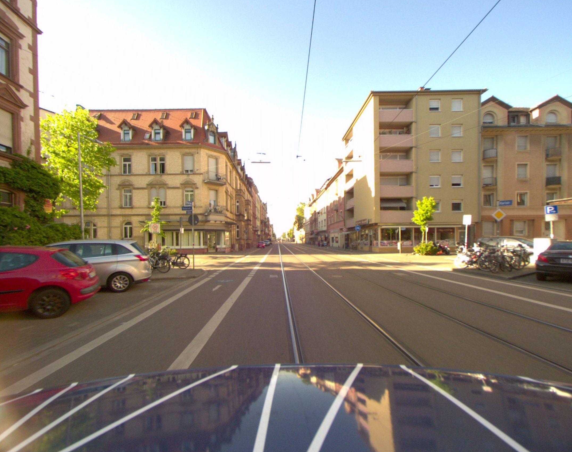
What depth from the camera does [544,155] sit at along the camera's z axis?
1142 inches

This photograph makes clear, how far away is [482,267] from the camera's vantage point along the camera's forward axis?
35.8ft

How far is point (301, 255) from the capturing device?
968 inches

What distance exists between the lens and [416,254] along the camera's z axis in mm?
24398

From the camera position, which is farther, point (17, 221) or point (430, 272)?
point (430, 272)

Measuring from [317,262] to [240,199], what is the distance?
22460mm

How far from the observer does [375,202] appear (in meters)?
27.2

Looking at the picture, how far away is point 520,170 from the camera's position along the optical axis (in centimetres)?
2879

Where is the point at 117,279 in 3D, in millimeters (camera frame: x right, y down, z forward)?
(-5103, 1619, 7083)

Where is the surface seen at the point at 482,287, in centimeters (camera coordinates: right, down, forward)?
(665, 212, 837)

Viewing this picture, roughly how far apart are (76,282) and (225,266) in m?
10.8

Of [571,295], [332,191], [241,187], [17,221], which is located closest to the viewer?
[571,295]

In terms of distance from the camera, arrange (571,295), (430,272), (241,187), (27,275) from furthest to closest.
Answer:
(241,187) > (430,272) > (571,295) > (27,275)

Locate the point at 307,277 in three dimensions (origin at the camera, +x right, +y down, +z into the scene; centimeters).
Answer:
(91, 226, 1058)

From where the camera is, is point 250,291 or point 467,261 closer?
point 250,291

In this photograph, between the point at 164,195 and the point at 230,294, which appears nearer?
the point at 230,294

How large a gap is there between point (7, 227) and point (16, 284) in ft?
22.6

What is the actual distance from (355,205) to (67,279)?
32557mm

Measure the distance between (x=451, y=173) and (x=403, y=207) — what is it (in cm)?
576

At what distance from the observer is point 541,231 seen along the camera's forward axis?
2854 cm

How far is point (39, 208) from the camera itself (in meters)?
12.2

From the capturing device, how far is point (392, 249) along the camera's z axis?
27747 millimetres

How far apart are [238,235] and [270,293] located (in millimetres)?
30419
